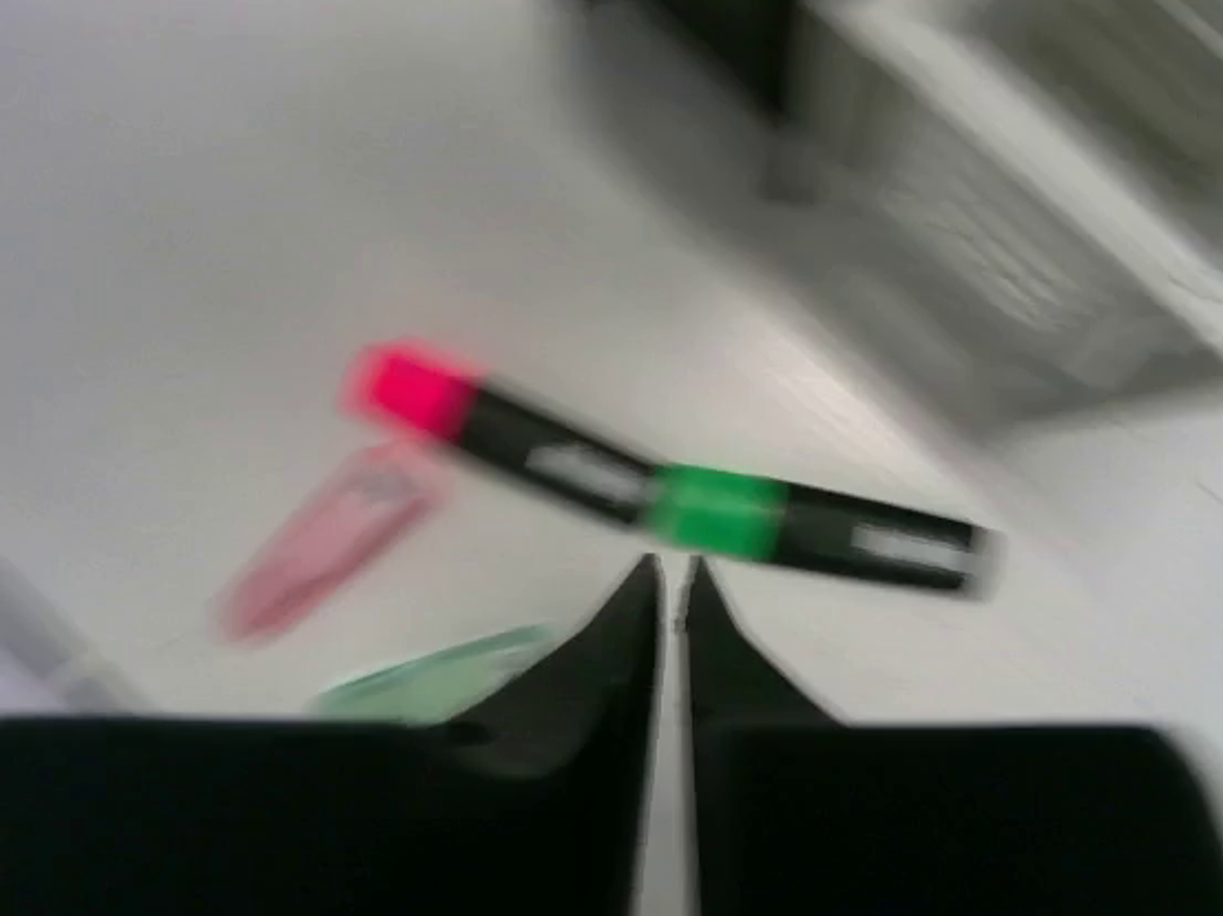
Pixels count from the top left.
The true length of the green-capped marker at pixel (821, 527), not its pixel size, is 0.105m.
The true length of the pink-capped marker at pixel (500, 425), not its pixel size, is 0.111m.
In camera coordinates, the pink-capped marker at pixel (500, 425) has a depth of 0.278m.
Measured across, the pink-capped marker at pixel (500, 425) comes to 0.025m.
In this image, the depth of the green-capped marker at pixel (821, 527) is roughly 0.274m.
Edge to edge, the green-capped marker at pixel (821, 527) spans 0.025m.
